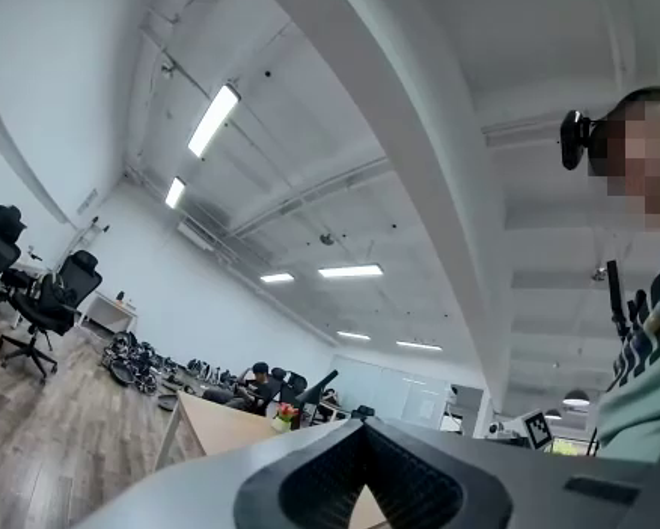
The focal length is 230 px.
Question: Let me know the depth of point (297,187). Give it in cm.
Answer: Approximately 346.4 centimeters.

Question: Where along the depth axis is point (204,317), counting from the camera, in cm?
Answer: The camera is 551.1 centimeters from point (204,317).

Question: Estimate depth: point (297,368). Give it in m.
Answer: Maybe 7.231 meters.

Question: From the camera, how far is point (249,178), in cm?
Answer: It's 371.5 centimeters away.

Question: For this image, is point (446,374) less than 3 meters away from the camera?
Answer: no

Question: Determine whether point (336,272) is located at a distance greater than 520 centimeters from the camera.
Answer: no

